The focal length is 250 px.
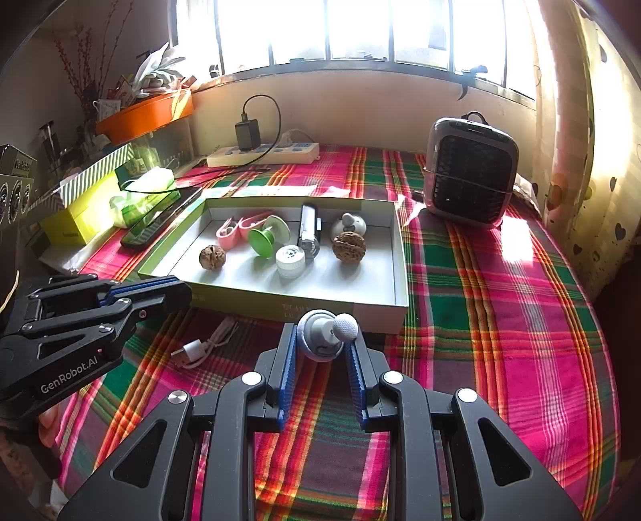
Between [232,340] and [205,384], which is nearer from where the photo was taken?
[205,384]

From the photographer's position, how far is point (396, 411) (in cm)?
6.6

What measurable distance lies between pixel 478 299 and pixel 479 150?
16.6 cm

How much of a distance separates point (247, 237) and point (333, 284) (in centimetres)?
10.0

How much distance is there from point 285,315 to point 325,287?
0.051 metres

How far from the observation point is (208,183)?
1.387ft

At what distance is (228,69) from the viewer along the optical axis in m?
0.455

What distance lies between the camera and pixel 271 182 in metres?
0.392

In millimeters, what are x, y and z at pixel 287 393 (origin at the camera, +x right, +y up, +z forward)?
(-11, -44, 79)

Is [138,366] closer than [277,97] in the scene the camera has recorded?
Yes

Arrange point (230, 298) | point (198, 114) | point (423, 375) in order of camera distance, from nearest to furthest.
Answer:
point (423, 375) → point (230, 298) → point (198, 114)

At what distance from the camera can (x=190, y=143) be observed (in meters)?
0.554

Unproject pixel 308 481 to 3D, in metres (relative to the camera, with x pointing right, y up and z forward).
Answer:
(-0.006, -0.128, 0.107)

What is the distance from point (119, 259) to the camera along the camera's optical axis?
0.900ft

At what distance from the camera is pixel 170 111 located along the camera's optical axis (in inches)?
16.16

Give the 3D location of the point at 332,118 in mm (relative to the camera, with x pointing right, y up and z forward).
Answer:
(32, 348, 495)

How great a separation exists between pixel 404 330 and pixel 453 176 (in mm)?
193

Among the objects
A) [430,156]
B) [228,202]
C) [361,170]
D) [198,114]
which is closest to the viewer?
[430,156]

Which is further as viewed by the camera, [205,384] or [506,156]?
[506,156]

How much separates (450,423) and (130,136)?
657 millimetres

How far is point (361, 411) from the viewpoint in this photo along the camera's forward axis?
0.226ft

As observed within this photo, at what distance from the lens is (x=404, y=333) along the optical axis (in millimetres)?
181

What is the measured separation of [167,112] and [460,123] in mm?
581
